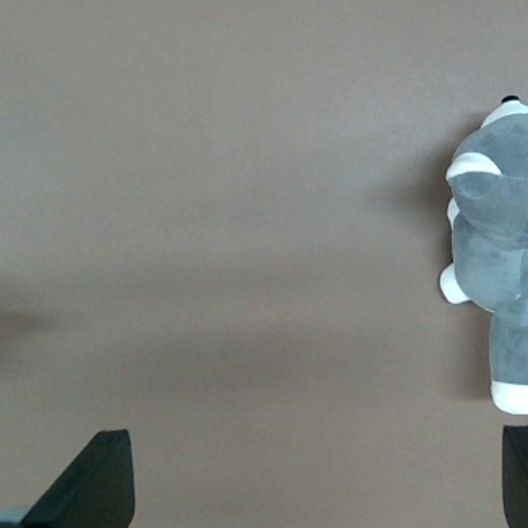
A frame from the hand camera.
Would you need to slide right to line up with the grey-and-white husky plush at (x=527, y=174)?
Yes
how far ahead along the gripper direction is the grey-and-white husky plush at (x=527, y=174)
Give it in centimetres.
Estimated 32.3 centimetres.
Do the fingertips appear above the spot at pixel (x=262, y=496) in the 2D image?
Yes.
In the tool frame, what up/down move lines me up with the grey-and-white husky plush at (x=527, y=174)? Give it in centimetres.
Go 4.9 centimetres up.
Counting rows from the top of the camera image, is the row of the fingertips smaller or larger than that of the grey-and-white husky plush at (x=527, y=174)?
The row number is larger for the fingertips.
